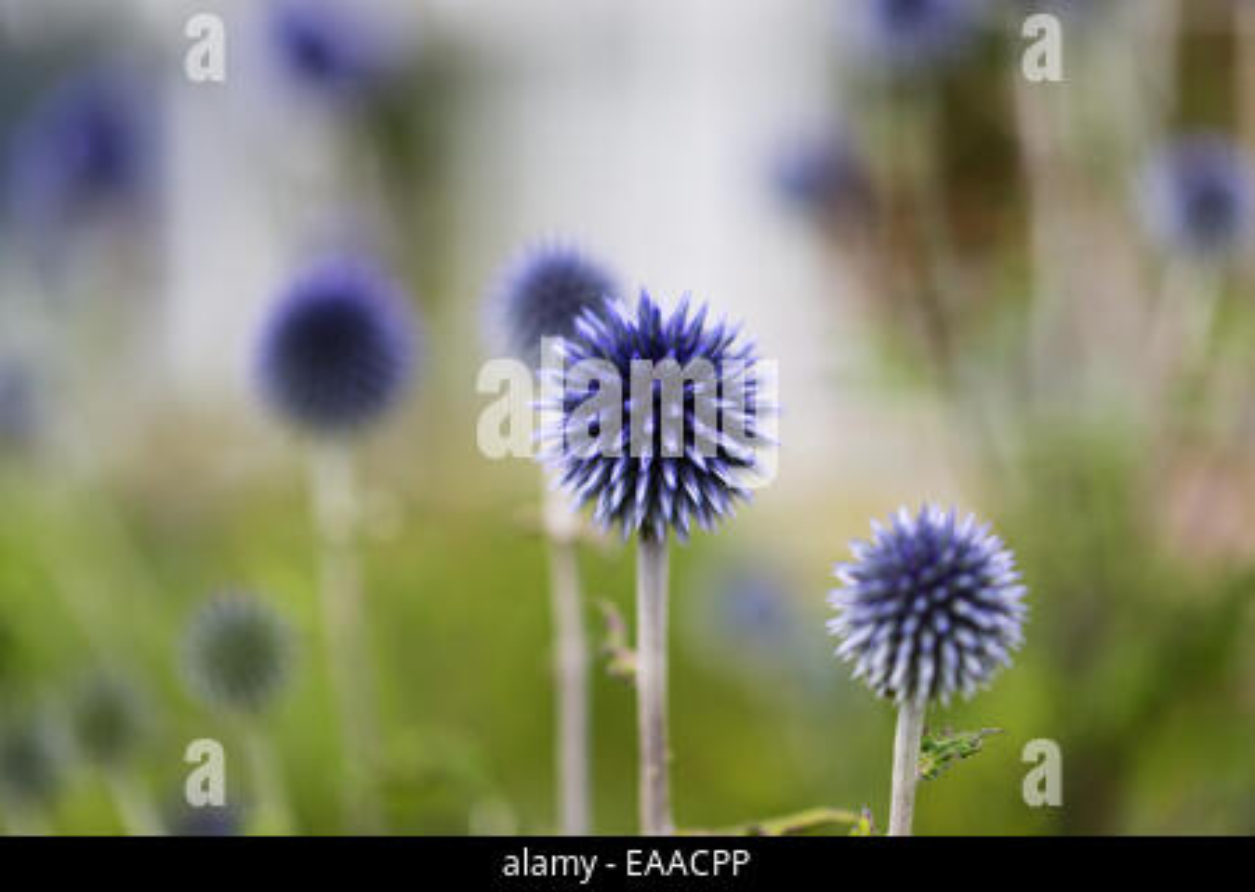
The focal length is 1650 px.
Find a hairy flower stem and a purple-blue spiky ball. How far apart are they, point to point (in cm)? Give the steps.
Hairy flower stem: pixel (347, 628), depth ≈ 39.3 cm
Purple-blue spiky ball: pixel (659, 430), depth ≈ 27.4 cm
Difference across the image ≈ 8.5 cm
Depth difference = 39.3 − 27.4 = 11.9 cm
Distance = √(difference across the image² + depth difference²) = √(8.5² + 11.9²) = 14.6 cm
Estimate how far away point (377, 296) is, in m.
0.415
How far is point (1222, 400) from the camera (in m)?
0.469
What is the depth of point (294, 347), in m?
0.411
